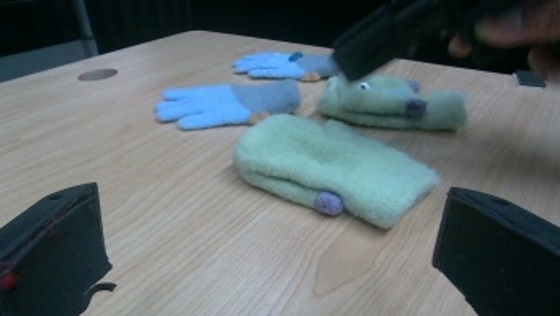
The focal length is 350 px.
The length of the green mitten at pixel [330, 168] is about 4.2 inches.
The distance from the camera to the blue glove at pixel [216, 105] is 12.4 inches.
